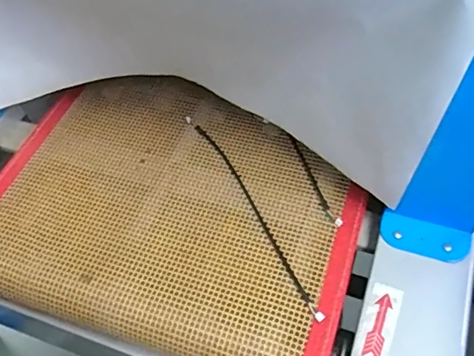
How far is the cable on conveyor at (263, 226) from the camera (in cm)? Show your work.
Edges: (189, 116), (321, 321)
True size ≈ 25.1 cm
Size in pixels = sqrt((321 - 189)^2 + (321 - 116)^2) = 244 px
Focal length ≈ 500 px
Distance from the camera = focal length * true size / size in pixels = 500 * 25.1 / 244 = 51.4 cm
